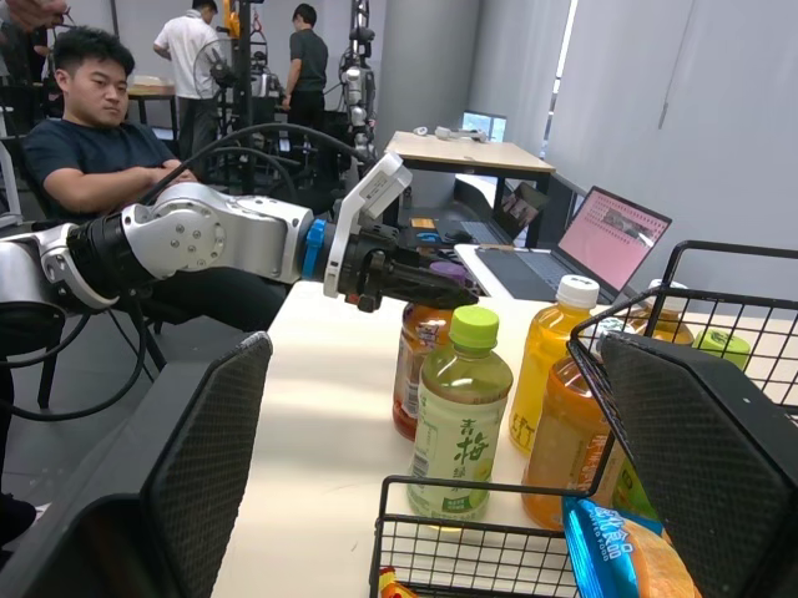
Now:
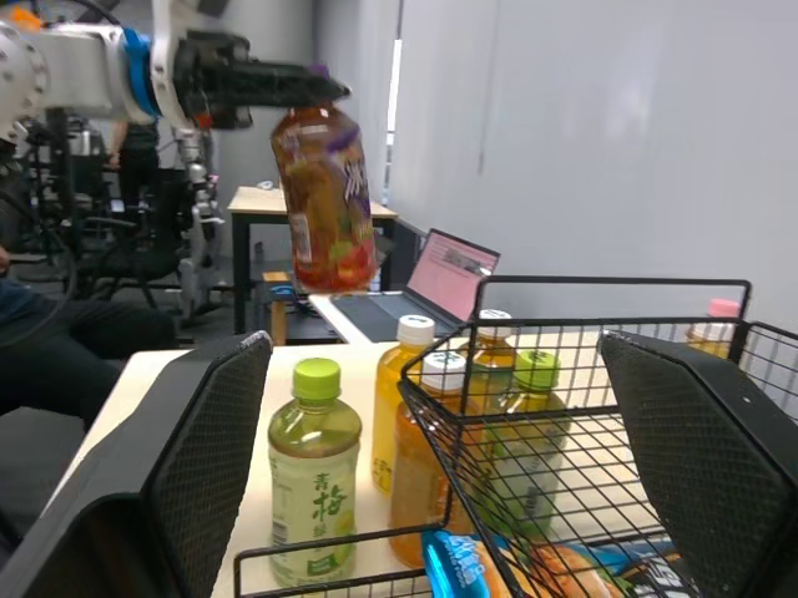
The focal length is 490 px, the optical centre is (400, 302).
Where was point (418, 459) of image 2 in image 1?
[567, 423]
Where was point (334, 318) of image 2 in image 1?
[478, 270]
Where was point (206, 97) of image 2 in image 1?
moved
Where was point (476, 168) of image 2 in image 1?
[655, 121]
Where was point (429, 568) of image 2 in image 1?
[569, 533]
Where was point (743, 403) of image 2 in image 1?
on the gripper
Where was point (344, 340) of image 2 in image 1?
[487, 293]
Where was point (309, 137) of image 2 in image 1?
moved
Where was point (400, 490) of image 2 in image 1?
[542, 450]
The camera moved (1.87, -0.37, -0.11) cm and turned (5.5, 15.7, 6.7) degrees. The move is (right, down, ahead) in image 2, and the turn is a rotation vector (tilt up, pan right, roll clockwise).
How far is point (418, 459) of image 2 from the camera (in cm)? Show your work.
Same point in image 1: (567, 423)
Lens distortion: small
Without the rotation = (567, 423) rotated by (-5.5, -15.7, -6.7) degrees = (444, 454)
Shift in x = 444 − 418 = 26 px
Pixels from centre = 444 − 400 = 44 px
Depth = (focal length × move right − pixels from centre × move ahead) / shift = (490 × 1.87 − 44 × (-0.11)) / 26 = (916.3 − (-4.84)) / 26 = 921.14 / 26 = 35.4 cm
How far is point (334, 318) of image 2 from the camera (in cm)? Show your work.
Same point in image 1: (478, 270)
Lens distortion: small
Without the rotation = (478, 270) rotated by (-5.5, -15.7, -6.7) degrees = (342, 316)
Shift in x = 342 − 334 = 8 px, too small to triangulate
Depth ≈ 120.8 cm
